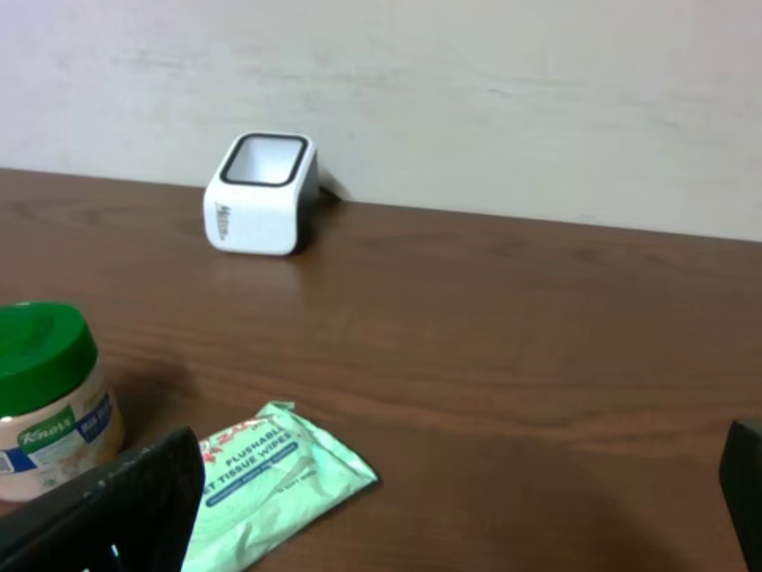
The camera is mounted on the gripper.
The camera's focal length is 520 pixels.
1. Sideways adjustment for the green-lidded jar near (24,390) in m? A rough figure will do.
Left: 0.19 m
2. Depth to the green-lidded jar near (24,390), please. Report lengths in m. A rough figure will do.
Roughly 0.23 m
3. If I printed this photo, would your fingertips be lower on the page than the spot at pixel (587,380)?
Yes
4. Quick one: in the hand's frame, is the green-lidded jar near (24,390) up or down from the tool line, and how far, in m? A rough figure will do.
Down: 0.06 m
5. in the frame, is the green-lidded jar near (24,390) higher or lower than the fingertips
Higher
